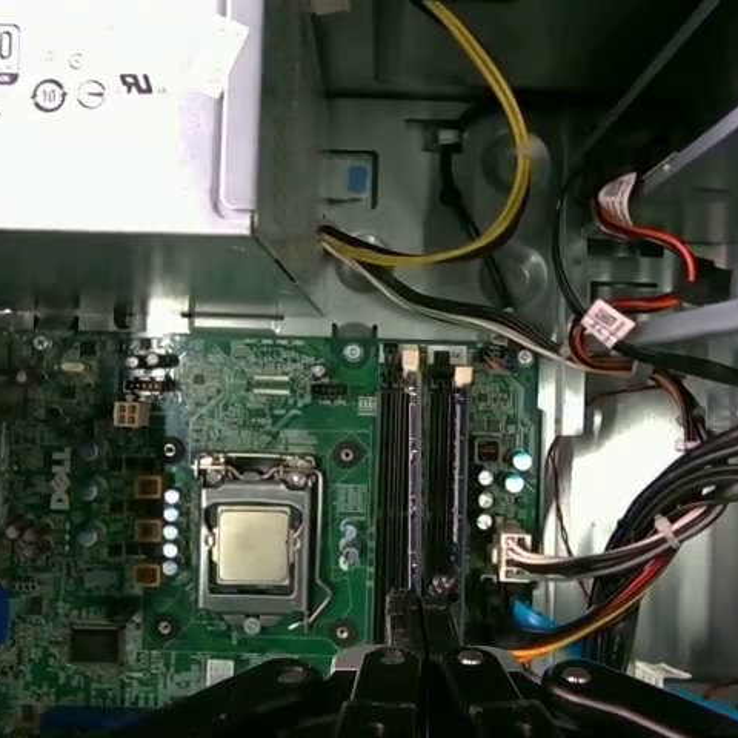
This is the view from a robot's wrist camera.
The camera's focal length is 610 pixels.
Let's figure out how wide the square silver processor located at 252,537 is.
Approximately 1.2 inches.
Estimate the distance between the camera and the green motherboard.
The depth is 10.1 inches.
